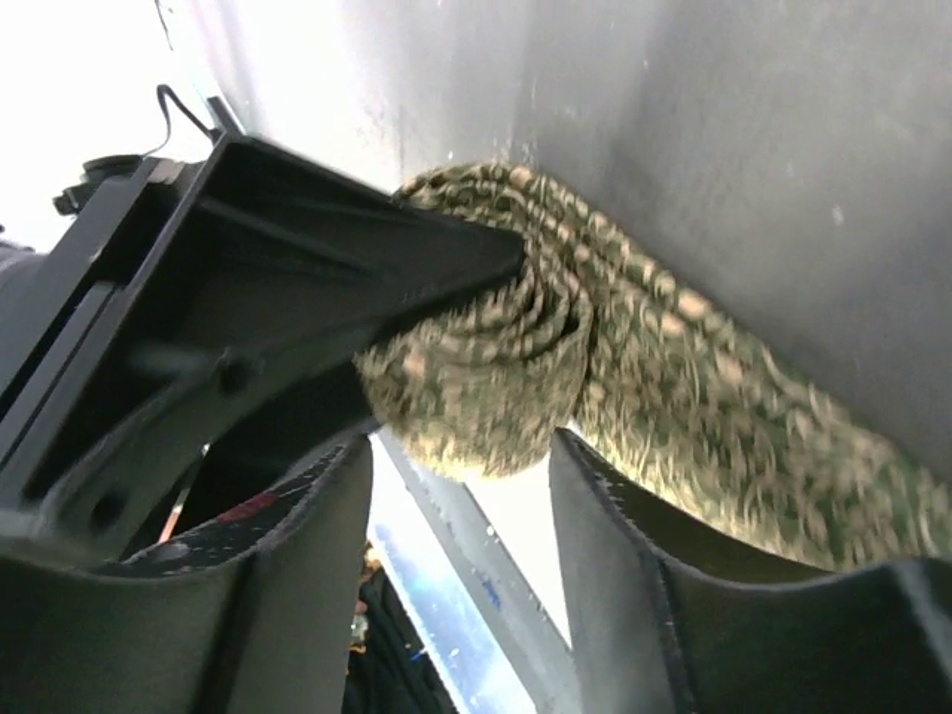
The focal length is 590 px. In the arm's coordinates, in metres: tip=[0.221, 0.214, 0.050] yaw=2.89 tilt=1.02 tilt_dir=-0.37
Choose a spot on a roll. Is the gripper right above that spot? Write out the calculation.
Roll: pixel (476, 372)
Going straight down, the gripper lands at: (461, 441)
Gap right in the picture ≈ -0.001 m
Gap up in the picture ≈ 0.020 m
Picture right, in the arm's axes = (cos(yaw), sin(yaw)) = (cos(2.89), sin(2.89)) = (-0.969, 0.249)
Picture up, in the arm's axes = (-sin(yaw), cos(yaw)) = (-0.249, -0.969)
Move = gap right × picture right + gap up × picture up = -0.001 × (-0.969, 0.249) + 0.020 × (-0.249, -0.969) = (-0.004, -0.020) m
Target = tip + move = (0.221, 0.214) + (-0.004, -0.020) = (0.217, 0.194) m
Length of the move = √((-0.004)² + (-0.020)²) = 0.02040 m
Lined up (within 0.02 m)? 0.02040 ≥ 0.02, so no
